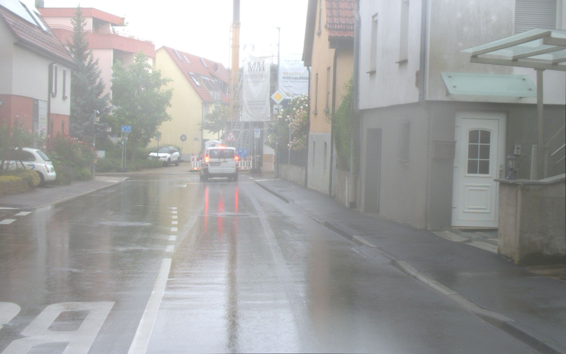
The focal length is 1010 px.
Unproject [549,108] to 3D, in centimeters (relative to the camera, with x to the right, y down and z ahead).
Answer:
(439, -106, 1654)

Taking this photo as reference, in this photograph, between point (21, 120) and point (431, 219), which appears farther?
point (21, 120)

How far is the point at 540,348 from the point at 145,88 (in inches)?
2701

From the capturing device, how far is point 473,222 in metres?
18.2

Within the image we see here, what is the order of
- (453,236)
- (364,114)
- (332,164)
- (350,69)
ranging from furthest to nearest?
(332,164) → (350,69) → (364,114) → (453,236)

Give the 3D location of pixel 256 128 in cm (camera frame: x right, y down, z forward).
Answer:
(-175, -316, 7169)

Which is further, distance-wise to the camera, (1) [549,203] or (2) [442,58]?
(2) [442,58]

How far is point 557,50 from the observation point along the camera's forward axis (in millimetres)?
14907

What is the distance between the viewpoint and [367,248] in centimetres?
1588

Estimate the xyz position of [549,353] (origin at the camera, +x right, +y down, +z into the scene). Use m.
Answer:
(2.04, 1.36, 7.65)

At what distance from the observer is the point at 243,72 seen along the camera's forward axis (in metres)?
78.7

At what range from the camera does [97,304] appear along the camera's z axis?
999cm

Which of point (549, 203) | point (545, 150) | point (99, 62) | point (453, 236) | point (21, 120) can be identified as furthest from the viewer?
point (99, 62)

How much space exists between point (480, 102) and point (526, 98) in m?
0.82

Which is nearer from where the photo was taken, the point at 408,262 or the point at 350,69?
the point at 408,262

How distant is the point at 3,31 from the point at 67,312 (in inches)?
1368

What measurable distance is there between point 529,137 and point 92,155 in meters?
36.5

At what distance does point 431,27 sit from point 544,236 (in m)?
6.32

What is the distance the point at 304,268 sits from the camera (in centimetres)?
5425

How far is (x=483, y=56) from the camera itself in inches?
646

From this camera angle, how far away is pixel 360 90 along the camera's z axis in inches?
1039

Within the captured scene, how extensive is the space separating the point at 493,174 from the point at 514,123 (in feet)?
3.23

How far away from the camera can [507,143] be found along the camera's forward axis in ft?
59.6
